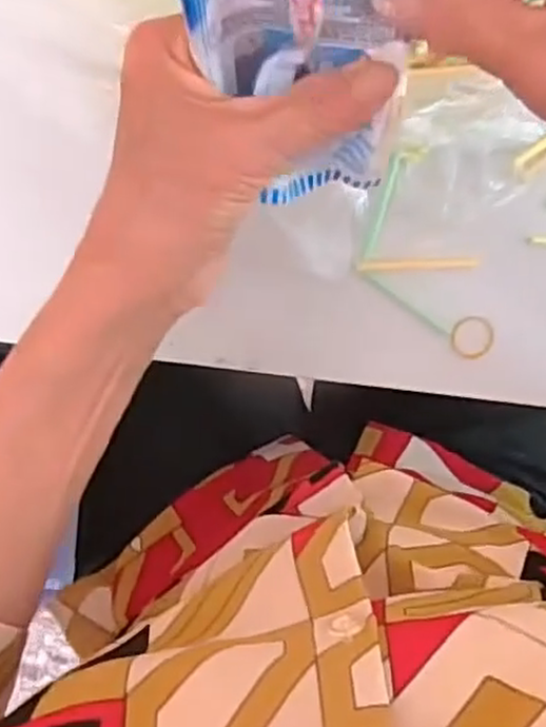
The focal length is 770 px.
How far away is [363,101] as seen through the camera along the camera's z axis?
25.6 centimetres

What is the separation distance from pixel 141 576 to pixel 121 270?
238mm

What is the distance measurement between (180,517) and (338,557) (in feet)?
0.65

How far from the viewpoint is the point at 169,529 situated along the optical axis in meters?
0.46

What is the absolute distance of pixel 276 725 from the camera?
226mm

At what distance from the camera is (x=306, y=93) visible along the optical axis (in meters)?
0.25

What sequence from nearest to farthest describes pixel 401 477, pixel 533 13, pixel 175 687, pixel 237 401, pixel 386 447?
pixel 533 13
pixel 175 687
pixel 401 477
pixel 386 447
pixel 237 401

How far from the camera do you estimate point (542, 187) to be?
370mm

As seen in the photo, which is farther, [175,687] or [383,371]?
[383,371]

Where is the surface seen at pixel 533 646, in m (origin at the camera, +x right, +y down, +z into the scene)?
(0.082, 0.089, 0.238)

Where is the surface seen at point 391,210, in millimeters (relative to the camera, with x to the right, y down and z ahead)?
(57, -74, 371)

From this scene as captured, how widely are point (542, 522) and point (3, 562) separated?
1.119ft

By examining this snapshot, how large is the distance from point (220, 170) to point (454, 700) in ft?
0.59

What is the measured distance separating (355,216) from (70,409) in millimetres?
170

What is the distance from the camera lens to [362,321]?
1.253ft

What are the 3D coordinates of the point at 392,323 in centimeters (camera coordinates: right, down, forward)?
(6.0, -1.9, 38.2)

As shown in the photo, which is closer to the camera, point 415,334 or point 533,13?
point 533,13

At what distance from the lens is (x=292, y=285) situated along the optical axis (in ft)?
1.23

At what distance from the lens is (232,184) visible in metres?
0.25

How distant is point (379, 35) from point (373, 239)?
5.25 inches

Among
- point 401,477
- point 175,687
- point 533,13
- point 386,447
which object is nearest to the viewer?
point 533,13

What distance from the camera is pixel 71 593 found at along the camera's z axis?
0.45 meters

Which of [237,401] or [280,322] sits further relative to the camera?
[237,401]
